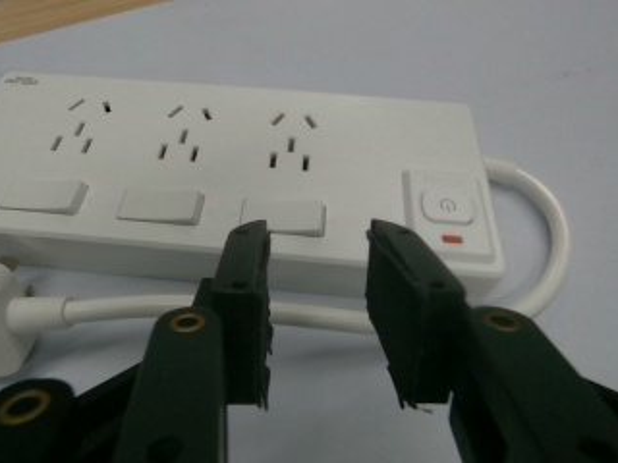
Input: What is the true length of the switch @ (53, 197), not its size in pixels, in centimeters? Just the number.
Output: 2.9
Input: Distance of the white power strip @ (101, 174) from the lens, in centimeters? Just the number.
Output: 16.0
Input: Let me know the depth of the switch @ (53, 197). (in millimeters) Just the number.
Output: 151
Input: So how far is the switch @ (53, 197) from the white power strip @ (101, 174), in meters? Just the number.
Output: 0.019
